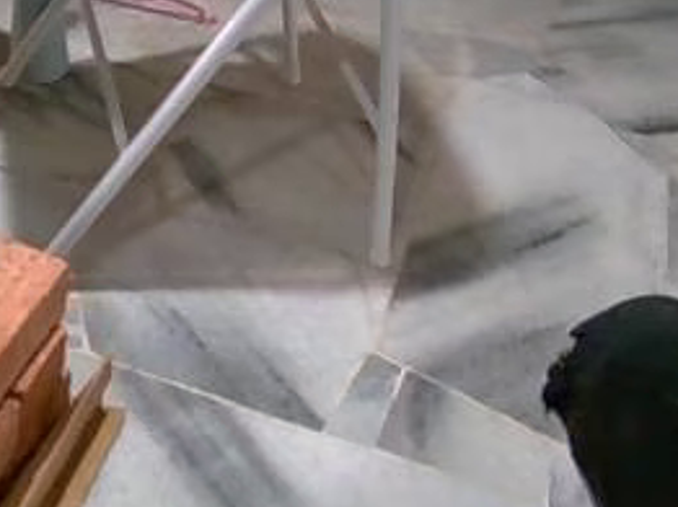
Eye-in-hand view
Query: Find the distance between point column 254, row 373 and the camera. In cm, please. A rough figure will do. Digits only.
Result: 111
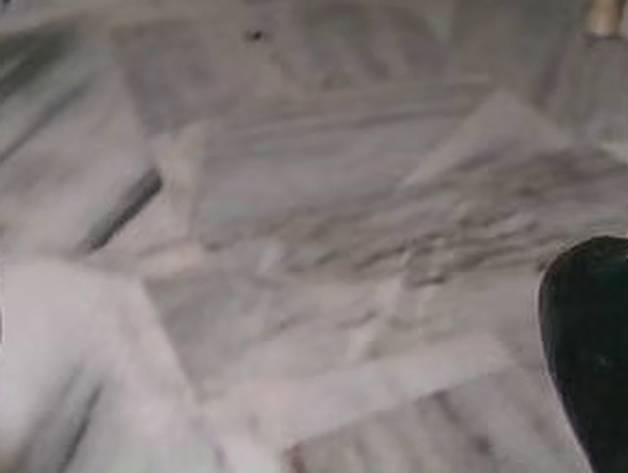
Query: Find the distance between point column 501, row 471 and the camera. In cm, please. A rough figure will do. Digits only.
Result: 98
